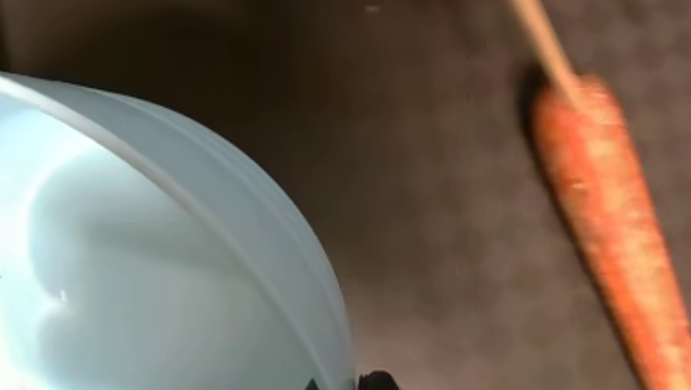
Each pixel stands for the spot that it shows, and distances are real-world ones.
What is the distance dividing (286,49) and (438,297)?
10.0 centimetres

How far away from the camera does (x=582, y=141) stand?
186mm

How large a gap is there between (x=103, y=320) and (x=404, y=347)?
10.0cm

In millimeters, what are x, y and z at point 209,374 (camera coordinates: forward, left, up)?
(132, 31, -41)

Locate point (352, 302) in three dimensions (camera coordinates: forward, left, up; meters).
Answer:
(0.194, -0.002, -0.036)

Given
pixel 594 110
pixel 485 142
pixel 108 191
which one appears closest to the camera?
pixel 108 191

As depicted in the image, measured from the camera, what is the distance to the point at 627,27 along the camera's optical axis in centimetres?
22.2

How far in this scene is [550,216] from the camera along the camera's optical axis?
8.20 inches

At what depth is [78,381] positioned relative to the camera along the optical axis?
0.13 metres

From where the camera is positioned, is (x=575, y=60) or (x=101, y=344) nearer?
(x=101, y=344)

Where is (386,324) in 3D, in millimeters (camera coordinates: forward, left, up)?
(195, -14, -43)

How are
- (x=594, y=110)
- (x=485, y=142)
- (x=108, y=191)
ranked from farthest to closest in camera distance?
1. (x=485, y=142)
2. (x=594, y=110)
3. (x=108, y=191)

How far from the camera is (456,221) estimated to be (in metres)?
0.20

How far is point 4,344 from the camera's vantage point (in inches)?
5.14

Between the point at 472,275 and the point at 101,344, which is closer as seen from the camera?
the point at 101,344

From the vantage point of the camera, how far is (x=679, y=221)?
21.6 centimetres

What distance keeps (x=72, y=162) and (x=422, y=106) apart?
119 millimetres

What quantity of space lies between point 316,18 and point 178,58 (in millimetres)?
49

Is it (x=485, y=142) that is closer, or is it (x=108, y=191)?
(x=108, y=191)

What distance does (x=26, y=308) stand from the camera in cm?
13.2

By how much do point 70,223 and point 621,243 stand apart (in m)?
0.16

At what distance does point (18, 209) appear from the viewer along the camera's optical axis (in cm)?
12.9

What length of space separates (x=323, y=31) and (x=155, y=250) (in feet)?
0.35
